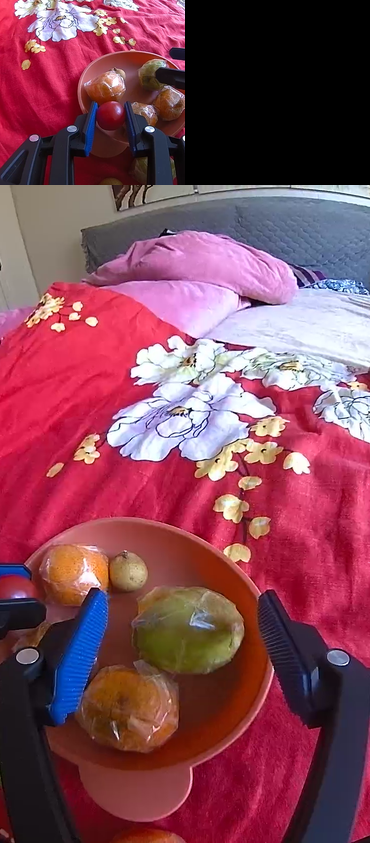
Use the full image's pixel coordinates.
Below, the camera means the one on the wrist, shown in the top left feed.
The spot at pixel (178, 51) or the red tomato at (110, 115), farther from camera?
The spot at pixel (178, 51) is the farther one.

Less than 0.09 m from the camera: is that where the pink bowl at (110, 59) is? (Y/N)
N

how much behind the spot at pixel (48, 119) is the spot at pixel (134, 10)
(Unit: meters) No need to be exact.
That's about 0.13 m.

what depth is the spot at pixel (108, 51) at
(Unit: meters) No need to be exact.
About 0.19 m.

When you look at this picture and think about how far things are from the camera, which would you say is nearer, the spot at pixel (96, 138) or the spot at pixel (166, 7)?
It looks like the spot at pixel (96, 138) is nearer.

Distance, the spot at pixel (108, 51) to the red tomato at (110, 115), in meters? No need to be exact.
Around 0.12 m, point to point.

